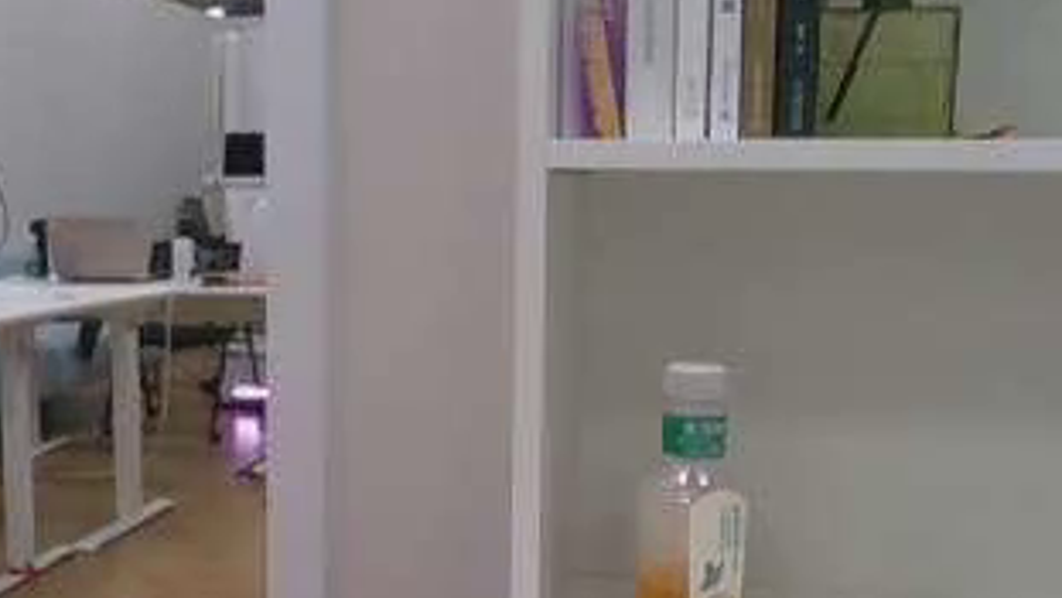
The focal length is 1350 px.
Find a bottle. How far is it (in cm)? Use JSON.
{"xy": [691, 534], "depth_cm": 84.3}
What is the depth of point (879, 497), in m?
1.042
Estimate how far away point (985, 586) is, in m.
1.031
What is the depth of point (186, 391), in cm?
661.0
